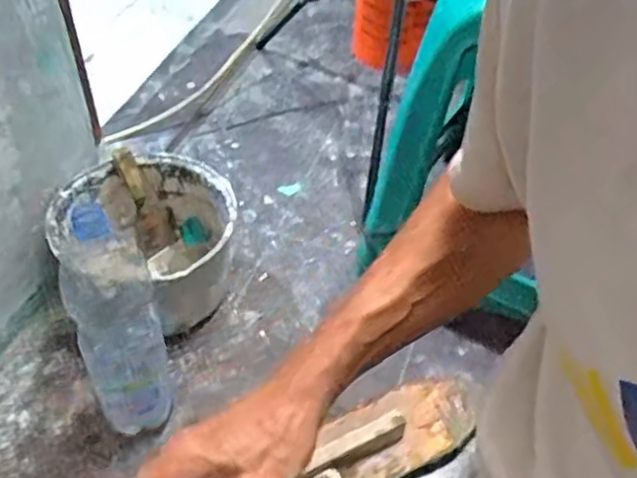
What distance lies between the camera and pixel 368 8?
1331mm

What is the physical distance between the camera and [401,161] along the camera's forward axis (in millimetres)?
822

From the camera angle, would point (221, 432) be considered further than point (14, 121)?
No

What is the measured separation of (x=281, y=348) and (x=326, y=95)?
595 millimetres

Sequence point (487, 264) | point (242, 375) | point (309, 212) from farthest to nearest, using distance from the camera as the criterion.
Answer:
point (309, 212) → point (242, 375) → point (487, 264)

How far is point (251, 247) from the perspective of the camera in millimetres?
1038

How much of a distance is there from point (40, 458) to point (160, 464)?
0.463 m

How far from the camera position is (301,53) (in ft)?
4.638

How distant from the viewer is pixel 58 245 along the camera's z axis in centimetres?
85.1

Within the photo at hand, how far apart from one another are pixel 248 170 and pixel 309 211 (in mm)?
148

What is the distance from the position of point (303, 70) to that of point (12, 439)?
0.876 m

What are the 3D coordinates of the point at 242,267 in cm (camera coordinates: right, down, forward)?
(-11.3, 4.2, 101.1)

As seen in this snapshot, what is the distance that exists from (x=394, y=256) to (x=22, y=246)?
1.907 ft

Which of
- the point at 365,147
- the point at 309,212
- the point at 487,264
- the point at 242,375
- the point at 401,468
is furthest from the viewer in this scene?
the point at 365,147

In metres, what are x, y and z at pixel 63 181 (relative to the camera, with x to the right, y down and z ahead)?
(-0.337, -0.077, 0.899)

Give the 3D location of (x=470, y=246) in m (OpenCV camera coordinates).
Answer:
(0.110, 0.005, 0.490)

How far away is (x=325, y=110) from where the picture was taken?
1299 mm

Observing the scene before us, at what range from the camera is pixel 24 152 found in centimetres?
82.5

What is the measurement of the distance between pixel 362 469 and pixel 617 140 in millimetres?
608

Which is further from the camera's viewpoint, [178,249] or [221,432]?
[178,249]

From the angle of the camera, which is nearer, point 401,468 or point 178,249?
point 401,468

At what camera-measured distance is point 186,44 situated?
1398 millimetres

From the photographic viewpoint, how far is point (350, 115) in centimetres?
130.2
